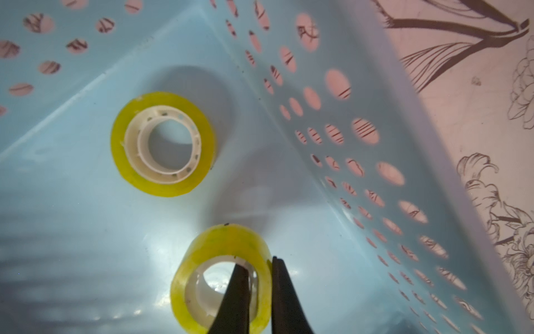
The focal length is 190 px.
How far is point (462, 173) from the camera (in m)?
0.14
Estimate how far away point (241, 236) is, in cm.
8.6
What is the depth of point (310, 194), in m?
0.13
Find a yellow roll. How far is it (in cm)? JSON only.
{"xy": [156, 100], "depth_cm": 9.1}
